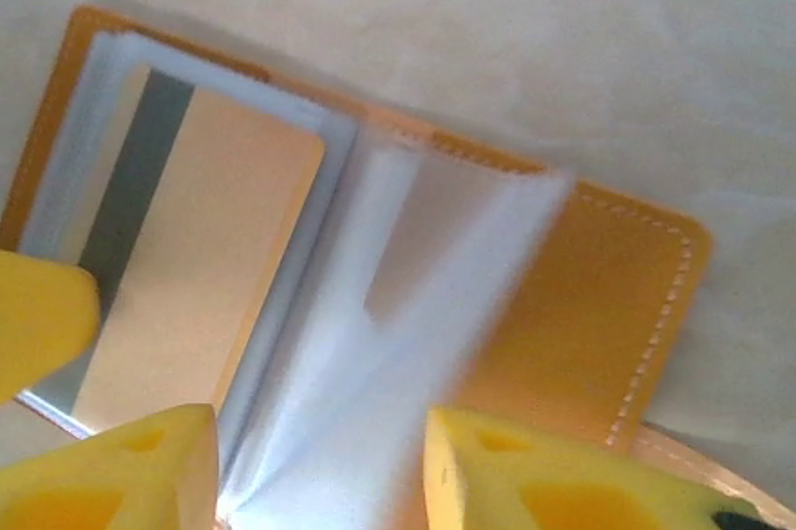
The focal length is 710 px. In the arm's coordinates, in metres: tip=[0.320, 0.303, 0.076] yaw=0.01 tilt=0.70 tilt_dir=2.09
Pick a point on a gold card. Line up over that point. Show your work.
Gold card: pixel (201, 255)
Where the gripper would land: (433, 377)
Error right in the picture ≈ -0.052 m
Error up in the picture ≈ 0.026 m
Picture right, in the arm's axes = (cos(yaw), sin(yaw)) = (cos(0.01), sin(0.01)) = (1.000, 0.010)
Picture up, in the arm's axes = (-sin(yaw), cos(yaw)) = (-0.010, 1.000)
Move = error right × picture right + error up × picture up = -0.052 × (1.000, 0.010) + 0.026 × (-0.010, 1.000) = (-0.052, 0.025) m
Target = tip + move = (0.320, 0.303) + (-0.052, 0.025) = (0.268, 0.328) m
Distance to move = √((-0.052)² + 0.025²) = 0.058 m
Lined up to begin with (within 0.02 m)? 0.058 ≥ 0.02, so no
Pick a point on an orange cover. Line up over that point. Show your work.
Orange cover: pixel (590, 292)
Where the gripper would land: (433, 377)
Error right in the picture ≈ 0.032 m
Error up in the picture ≈ 0.018 m
Picture right, in the arm's axes = (cos(yaw), sin(yaw)) = (cos(0.01), sin(0.01)) = (1.000, 0.010)
Picture up, in the arm's axes = (-sin(yaw), cos(yaw)) = (-0.010, 1.000)
Move = error right × picture right + error up × picture up = 0.032 × (1.000, 0.010) + 0.018 × (-0.010, 1.000) = (0.032, 0.018) m
Target = tip + move = (0.320, 0.303) + (0.032, 0.018) = (0.352, 0.321) m
Distance to move = √(0.032² + 0.018²) = 0.037 m
Lined up to begin with (within 0.02 m)? 0.037 ≥ 0.02, so no
